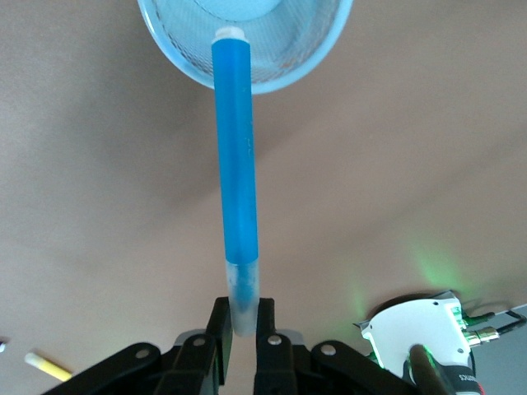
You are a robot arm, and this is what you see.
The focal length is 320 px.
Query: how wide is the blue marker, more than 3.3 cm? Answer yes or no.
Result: no
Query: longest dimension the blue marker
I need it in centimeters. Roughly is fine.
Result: 13
